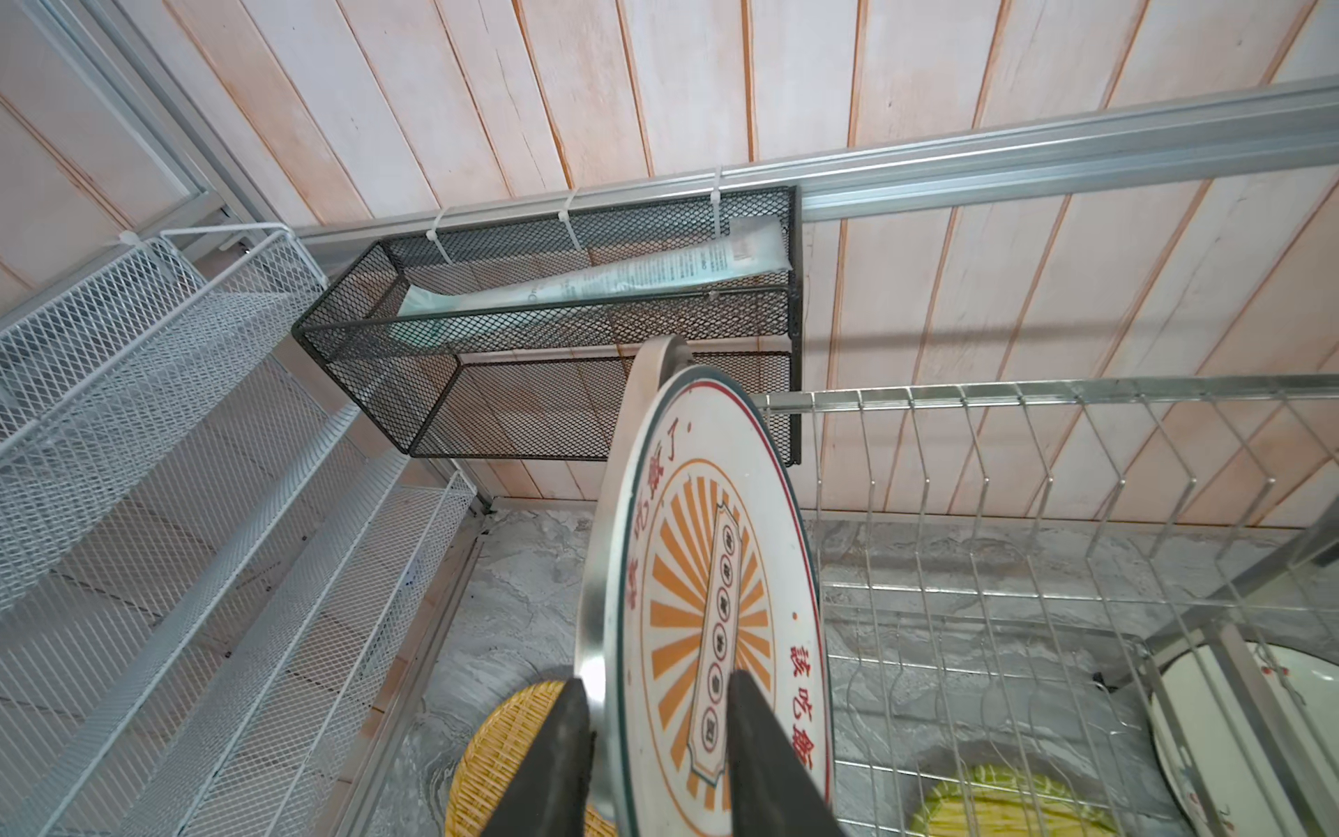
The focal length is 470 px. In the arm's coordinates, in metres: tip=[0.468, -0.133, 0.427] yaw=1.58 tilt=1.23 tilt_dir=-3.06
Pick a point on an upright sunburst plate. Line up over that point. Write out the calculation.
Upright sunburst plate: at (710, 579)
Where the gripper would land: (651, 703)
Gap right in the picture ≈ 0.011 m
Gap up in the picture ≈ 0.046 m
Picture right, in the arm's axes = (cos(yaw), sin(yaw)) = (cos(1.58), sin(1.58)) = (-0.009, 1.000)
Picture up, in the arm's axes = (-sin(yaw), cos(yaw)) = (-1.000, -0.009)
Move = gap right · picture right + gap up · picture up = 0.011 · (-0.009, 1.000) + 0.046 · (-1.000, -0.009) = (-0.046, 0.011) m
New position = tip + move = (0.468, -0.133) + (-0.046, 0.011) = (0.422, -0.122) m
Distance to move = √((-0.046)² + 0.011²) = 0.047 m
Lined up before moving (within 0.02 m)? 0.047 ≥ 0.02, so no
